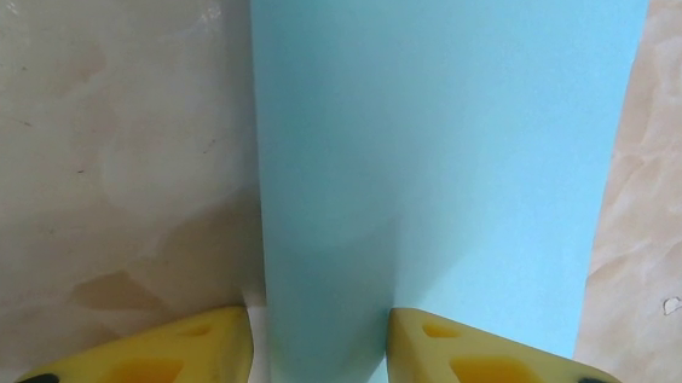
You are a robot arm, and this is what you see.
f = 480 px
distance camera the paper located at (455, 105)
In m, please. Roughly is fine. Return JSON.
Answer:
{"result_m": 0.09}
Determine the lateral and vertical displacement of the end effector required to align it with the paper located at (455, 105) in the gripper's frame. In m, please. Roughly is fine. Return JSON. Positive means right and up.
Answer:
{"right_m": 0.03, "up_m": 0.04}
